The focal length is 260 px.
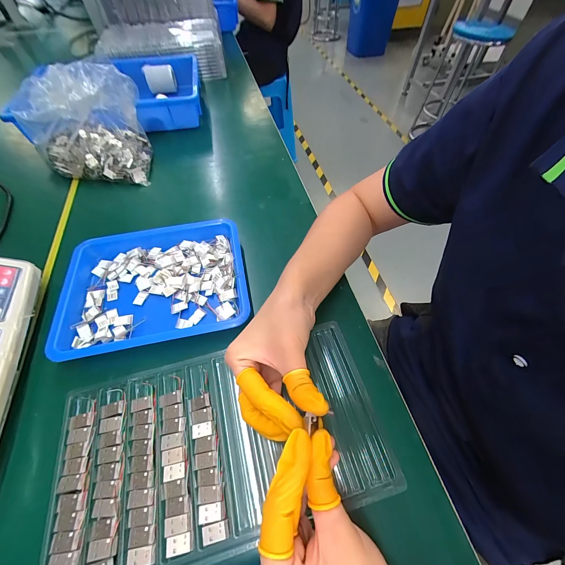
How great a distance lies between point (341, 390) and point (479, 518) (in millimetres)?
237

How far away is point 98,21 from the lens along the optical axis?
0.907 meters

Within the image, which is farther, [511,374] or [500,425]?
[500,425]

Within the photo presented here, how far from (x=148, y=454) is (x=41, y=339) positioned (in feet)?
0.661

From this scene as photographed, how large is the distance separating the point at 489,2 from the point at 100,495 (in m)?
2.713

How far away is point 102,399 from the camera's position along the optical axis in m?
0.264

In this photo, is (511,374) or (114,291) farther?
(114,291)

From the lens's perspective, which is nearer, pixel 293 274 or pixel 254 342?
pixel 254 342

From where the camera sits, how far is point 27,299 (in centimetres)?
31.0

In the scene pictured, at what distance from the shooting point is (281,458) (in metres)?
0.158

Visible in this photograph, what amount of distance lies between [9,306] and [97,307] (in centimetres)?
8.1

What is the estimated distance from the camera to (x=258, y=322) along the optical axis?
224 mm

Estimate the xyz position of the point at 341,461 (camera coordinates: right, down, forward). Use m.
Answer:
(0.054, 0.162, 0.235)

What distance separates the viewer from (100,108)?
458 millimetres

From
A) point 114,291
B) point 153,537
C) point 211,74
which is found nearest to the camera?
point 153,537

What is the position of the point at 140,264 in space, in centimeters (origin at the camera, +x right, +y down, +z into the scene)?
(-19.1, -2.5, 35.6)

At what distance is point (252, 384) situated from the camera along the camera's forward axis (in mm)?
199

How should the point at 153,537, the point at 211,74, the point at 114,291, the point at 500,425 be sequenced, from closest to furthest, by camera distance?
the point at 153,537
the point at 500,425
the point at 114,291
the point at 211,74

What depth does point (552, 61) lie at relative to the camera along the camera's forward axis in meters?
0.174

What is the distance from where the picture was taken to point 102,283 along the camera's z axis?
34.4 centimetres

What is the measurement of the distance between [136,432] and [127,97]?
1.782ft

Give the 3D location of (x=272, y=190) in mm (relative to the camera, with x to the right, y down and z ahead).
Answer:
(-17, -158, 454)

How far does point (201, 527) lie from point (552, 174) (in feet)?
1.153
